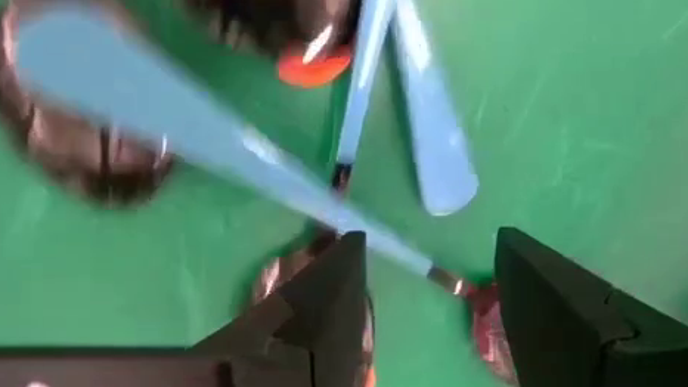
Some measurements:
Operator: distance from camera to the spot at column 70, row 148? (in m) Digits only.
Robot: 0.113
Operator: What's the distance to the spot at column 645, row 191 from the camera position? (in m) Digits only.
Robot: 0.166
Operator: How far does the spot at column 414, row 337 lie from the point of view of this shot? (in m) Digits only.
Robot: 0.169
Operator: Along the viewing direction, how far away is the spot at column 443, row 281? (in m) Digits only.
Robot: 0.162
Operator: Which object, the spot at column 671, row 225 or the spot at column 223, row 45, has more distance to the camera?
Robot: spot at column 671, row 225
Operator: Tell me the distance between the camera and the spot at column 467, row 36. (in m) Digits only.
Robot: 0.132
